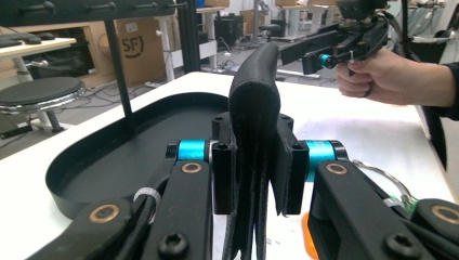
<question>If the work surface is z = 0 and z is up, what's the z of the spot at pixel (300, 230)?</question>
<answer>0 mm</answer>
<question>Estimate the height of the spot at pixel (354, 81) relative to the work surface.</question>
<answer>80 mm</answer>
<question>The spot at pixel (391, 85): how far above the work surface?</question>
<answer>79 mm</answer>
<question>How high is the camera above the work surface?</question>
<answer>189 mm</answer>
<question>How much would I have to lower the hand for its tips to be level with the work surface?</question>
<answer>127 mm</answer>
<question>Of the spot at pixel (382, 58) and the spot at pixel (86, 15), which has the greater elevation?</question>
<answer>The spot at pixel (86, 15)</answer>
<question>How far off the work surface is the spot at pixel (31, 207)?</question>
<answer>0 mm</answer>
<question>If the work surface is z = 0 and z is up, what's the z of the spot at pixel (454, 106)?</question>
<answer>53 mm</answer>
